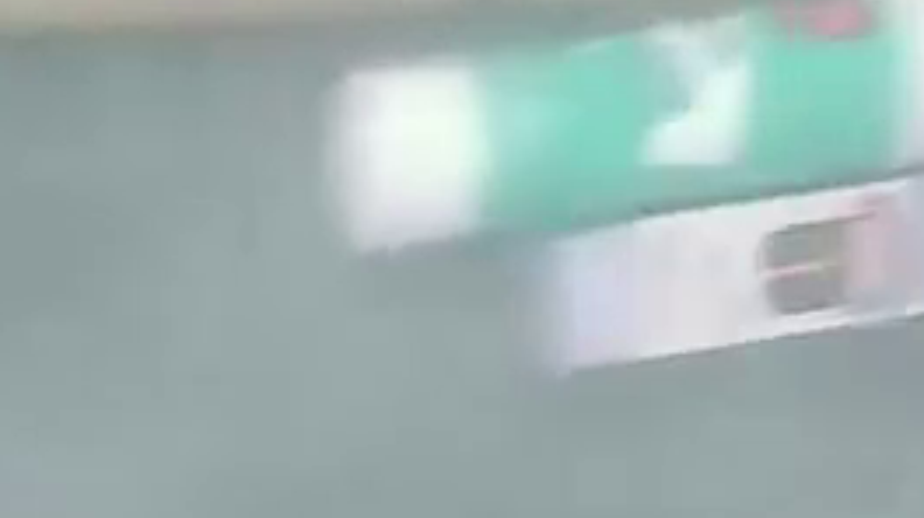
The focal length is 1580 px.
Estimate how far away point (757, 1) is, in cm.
18.4
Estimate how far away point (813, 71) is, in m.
0.186
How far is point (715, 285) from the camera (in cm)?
19.0
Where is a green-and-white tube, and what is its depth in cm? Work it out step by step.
Location: (775, 99)
Opposite edges: (706, 19), (735, 199)
Apparent span = sqrt((735 - 706)^2 + (199 - 19)^2) = 182 px
Physical span ≈ 2.1 cm
Distance from the camera = focal length * physical span / apparent span = 1580 * 2.1 / 182 = 18.2 cm
